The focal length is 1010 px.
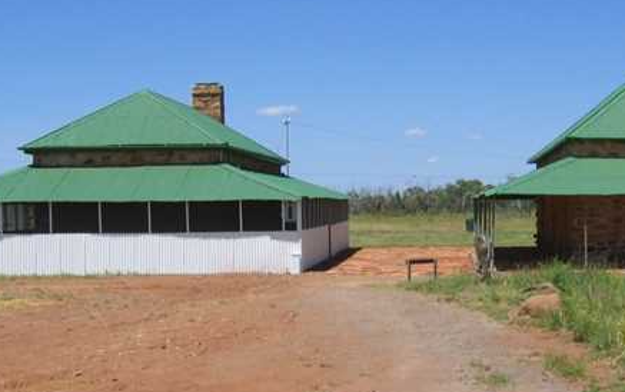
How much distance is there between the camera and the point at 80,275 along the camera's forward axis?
2966cm

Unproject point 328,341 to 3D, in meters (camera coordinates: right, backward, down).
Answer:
(0.23, -14.43, 2.08)

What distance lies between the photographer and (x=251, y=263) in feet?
95.3

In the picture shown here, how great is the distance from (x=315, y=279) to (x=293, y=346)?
13.0 metres

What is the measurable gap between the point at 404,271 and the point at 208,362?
1683 centimetres

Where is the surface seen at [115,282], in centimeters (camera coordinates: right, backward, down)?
(-525, -2727, 232)

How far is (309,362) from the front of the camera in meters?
12.5

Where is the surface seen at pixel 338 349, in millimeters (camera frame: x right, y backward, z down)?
(347, -13557, 2072)

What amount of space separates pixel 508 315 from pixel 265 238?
13.7m

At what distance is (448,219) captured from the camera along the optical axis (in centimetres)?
6686

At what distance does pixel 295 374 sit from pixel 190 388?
135 centimetres

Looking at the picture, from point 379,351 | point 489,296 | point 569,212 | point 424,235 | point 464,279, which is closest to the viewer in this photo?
point 379,351

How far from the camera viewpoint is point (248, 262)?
95.4 feet

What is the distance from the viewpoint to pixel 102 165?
32.3 meters

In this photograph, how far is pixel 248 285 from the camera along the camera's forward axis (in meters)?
25.5

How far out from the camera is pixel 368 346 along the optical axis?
13730 mm

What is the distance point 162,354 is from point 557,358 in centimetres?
527

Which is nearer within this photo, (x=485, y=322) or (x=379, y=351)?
(x=379, y=351)

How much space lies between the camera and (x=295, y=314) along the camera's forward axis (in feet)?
59.6

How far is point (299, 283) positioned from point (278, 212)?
4692mm

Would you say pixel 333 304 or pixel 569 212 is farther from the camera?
pixel 569 212

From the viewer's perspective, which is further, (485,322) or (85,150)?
(85,150)

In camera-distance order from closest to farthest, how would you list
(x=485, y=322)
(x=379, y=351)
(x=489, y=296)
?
(x=379, y=351)
(x=485, y=322)
(x=489, y=296)
